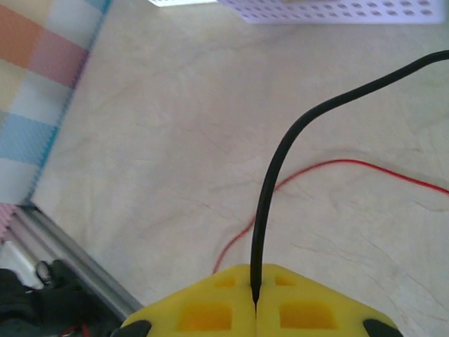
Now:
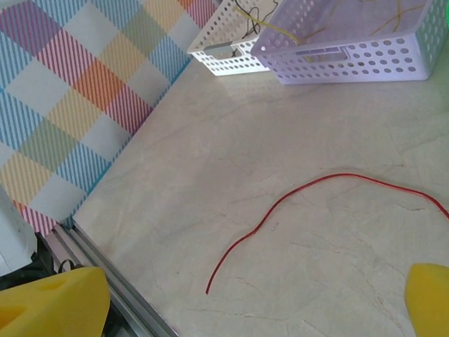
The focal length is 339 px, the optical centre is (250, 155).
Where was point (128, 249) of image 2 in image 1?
[106, 243]
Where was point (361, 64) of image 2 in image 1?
[357, 5]
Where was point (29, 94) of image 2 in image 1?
out of view
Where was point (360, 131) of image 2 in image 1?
[359, 97]
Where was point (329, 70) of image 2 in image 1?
[312, 11]
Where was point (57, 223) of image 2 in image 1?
[16, 205]
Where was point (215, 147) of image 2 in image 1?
[179, 113]
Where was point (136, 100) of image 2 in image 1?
[62, 45]
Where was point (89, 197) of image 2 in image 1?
[44, 173]
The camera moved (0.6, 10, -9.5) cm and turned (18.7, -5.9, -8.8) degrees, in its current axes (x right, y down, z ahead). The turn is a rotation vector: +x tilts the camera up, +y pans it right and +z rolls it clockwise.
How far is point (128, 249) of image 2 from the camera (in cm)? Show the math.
Same point in image 1: (106, 243)
Lens distortion: small
Corrected for the turn = (106, 243) rotated by (-18.7, 5.9, 8.8) degrees = (107, 345)
Shift in y = 345 - 249 = 96 px
Pixels from centre = 345 - 155 = 190 px
Depth = (focal length × move down - pixels from centre × move ahead) / shift = (339 × 10 - 190 × (-9.5)) / 96 = (3390 - (-1805)) / 96 = 5195 / 96 = 54.1 cm
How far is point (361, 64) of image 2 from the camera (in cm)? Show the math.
Same point in image 1: (357, 5)
Lens distortion: small
Corrected for the turn = (357, 5) rotated by (-18.7, 5.9, 8.8) degrees = (400, 140)
Shift in y = 140 - 64 = 76 px
Pixels from centre = 140 - 155 = -15 px
Depth = (focal length × move down - pixels from centre × move ahead) / shift = (339 × 10 - (-15) × (-9.5)) / 76 = (3390 - 142.5) / 76 = 3247.5 / 76 = 42.7 cm
